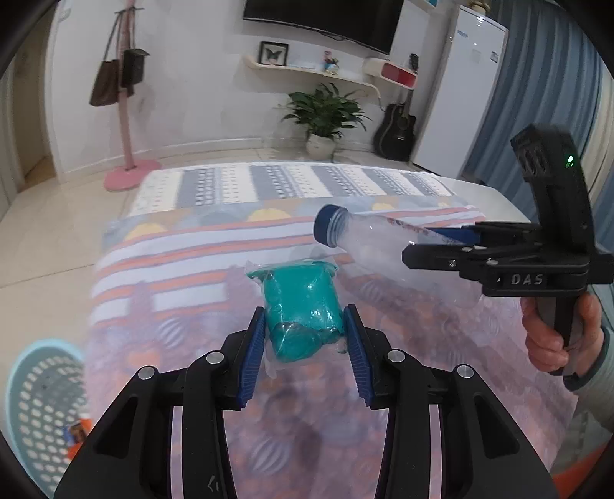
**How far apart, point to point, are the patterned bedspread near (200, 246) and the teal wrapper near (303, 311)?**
About 17.6 cm

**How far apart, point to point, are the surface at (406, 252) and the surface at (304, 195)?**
About 23.3 cm

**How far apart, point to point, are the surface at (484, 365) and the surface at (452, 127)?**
About 200.4 cm

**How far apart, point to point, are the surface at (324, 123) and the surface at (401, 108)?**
About 91.5 cm

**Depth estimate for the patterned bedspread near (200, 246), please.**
About 23.4 cm

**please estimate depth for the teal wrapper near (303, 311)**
About 10.2 cm

